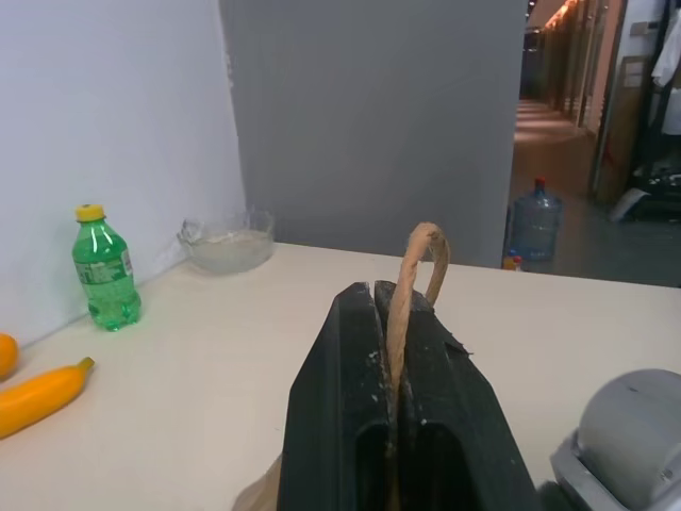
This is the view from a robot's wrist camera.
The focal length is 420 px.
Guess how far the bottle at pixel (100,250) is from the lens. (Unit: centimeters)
It's about 50.0 centimeters away.
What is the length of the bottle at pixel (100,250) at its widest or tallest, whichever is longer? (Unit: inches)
That's around 6.4 inches.
